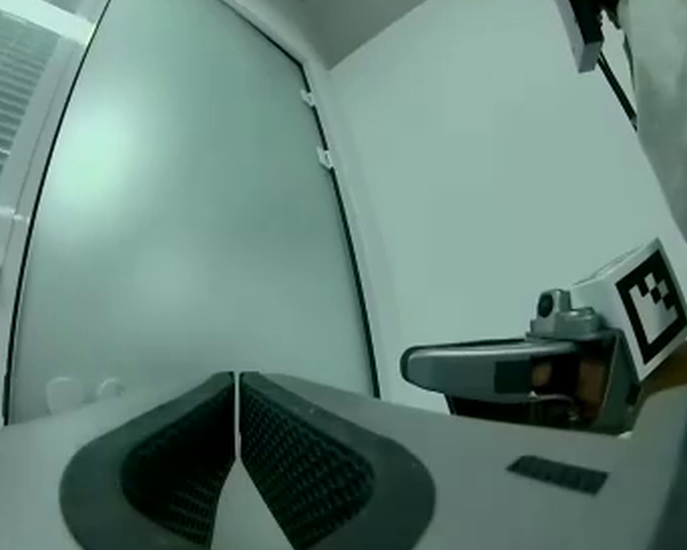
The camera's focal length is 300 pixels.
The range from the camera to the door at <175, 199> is 458 mm.
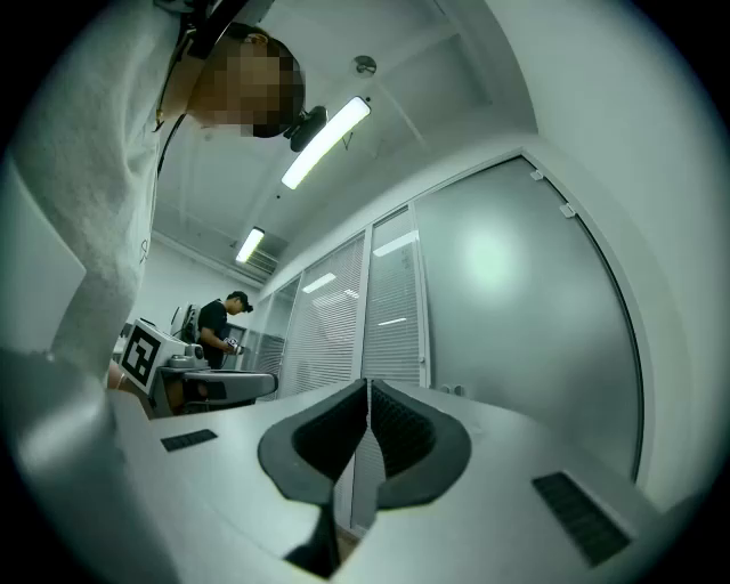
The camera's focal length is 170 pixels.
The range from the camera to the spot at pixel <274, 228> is 3284 mm.
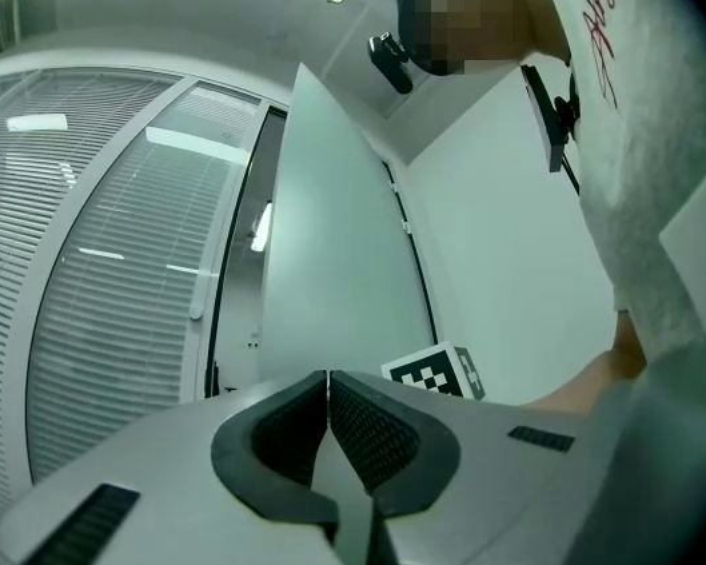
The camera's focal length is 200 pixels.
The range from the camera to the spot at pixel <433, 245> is 1155 mm.
